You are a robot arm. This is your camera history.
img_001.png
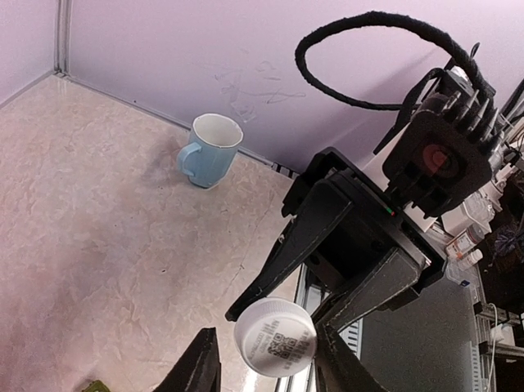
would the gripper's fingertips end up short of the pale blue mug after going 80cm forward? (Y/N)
N
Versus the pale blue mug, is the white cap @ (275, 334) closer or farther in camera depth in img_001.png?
closer
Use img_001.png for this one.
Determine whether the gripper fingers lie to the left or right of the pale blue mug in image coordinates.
right
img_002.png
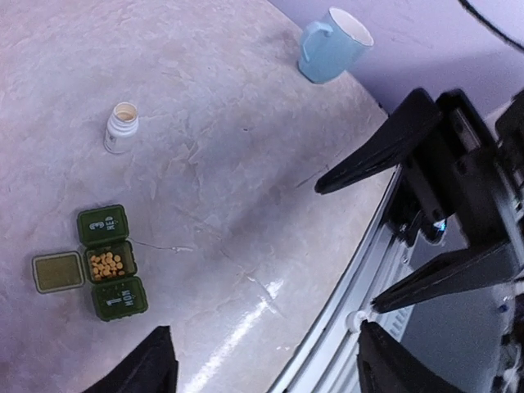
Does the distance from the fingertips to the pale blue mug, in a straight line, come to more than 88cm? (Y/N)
N
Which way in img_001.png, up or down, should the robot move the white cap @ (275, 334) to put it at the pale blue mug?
up
